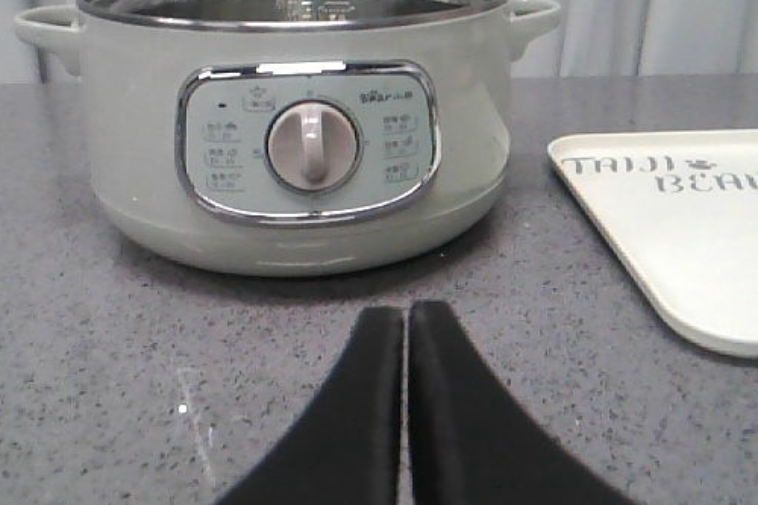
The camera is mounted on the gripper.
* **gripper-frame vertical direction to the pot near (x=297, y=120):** down
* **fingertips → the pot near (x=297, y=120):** 8.4 inches
